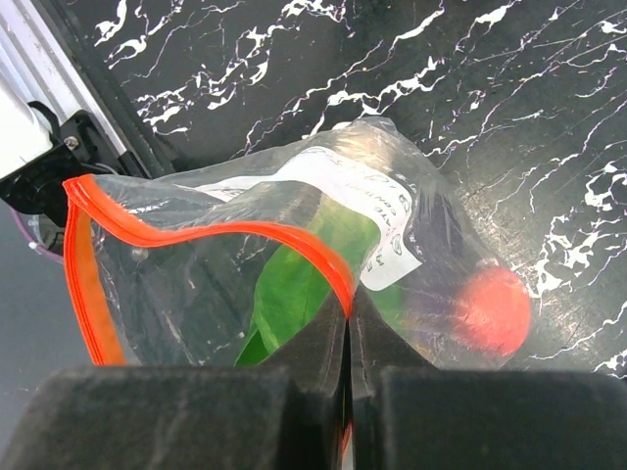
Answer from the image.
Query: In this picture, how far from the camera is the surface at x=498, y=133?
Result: 376 mm
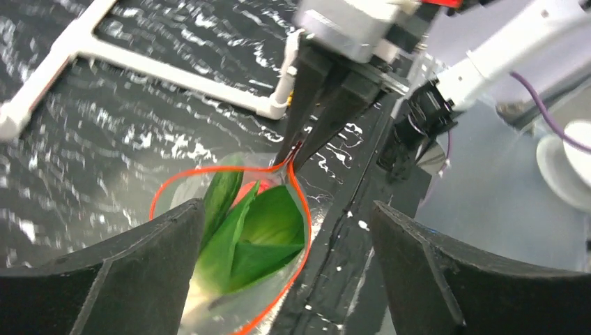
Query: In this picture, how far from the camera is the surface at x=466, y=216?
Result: 592 mm
